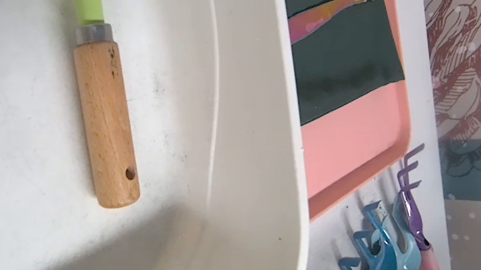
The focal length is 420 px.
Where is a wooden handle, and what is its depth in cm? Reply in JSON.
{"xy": [97, 55], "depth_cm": 20.6}
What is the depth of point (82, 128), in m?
0.225
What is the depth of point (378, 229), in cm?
42.9
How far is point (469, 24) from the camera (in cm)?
59.7
